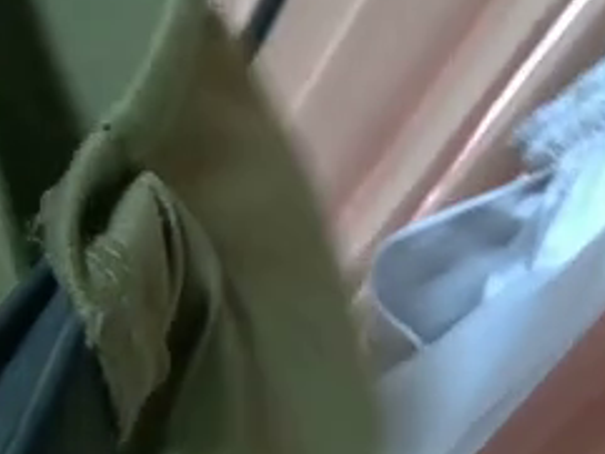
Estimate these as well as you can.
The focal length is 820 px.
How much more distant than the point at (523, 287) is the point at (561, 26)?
35.5 centimeters

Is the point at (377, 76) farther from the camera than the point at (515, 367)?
yes

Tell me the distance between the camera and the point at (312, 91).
100.5 centimeters

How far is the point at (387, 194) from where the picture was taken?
96.2 centimeters

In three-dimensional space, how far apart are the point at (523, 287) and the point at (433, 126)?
51.8 centimeters

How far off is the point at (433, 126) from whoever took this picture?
89.0 centimeters

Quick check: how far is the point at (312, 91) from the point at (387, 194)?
15.9 centimeters

